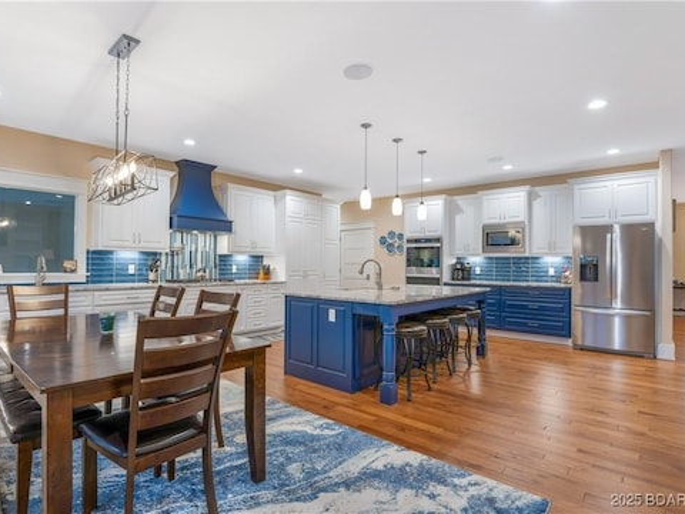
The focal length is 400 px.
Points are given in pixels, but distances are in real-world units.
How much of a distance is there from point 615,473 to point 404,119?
324 centimetres

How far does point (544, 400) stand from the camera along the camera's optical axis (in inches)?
140

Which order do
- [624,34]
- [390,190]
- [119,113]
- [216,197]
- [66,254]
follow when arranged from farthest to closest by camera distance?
[390,190], [216,197], [66,254], [119,113], [624,34]

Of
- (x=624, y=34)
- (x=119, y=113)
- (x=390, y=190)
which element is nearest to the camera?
(x=624, y=34)

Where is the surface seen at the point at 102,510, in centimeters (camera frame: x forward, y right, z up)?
(187, -115, -121)

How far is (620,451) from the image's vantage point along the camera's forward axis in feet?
8.53

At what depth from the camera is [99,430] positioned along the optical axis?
67.0 inches

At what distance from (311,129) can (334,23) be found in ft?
6.30

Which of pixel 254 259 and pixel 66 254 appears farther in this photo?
pixel 254 259

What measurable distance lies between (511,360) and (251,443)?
3834 mm

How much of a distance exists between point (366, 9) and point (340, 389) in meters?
3.00

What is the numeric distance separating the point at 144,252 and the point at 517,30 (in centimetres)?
489

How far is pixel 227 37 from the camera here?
8.36 feet

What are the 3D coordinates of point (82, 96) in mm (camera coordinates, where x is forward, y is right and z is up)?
(3421, -2297, 1411)

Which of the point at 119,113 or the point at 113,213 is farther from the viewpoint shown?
the point at 113,213

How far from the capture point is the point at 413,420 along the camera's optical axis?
3.07 metres

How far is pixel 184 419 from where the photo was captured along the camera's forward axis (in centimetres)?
186

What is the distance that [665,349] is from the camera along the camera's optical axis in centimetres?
519

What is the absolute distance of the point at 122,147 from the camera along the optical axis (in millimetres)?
4934

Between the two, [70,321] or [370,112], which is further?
[370,112]

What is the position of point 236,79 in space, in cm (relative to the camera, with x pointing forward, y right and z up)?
(312, -85, 140)

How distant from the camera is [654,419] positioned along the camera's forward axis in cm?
315

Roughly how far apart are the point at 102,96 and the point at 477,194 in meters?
5.77
